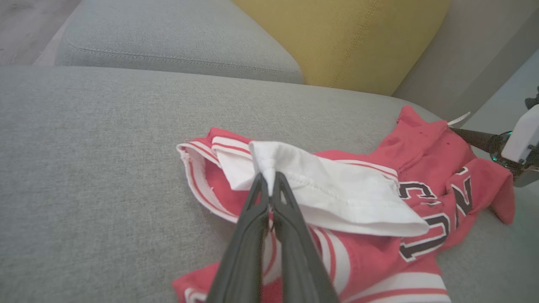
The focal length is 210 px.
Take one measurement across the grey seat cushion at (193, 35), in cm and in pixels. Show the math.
True size ≈ 50.1 cm
Edges: (68, 26), (277, 42)
Apparent size = sqrt((277 - 68)^2 + (42 - 26)^2) = 210 px
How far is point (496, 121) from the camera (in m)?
0.608
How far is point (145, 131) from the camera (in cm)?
17.6
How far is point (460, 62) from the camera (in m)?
0.548
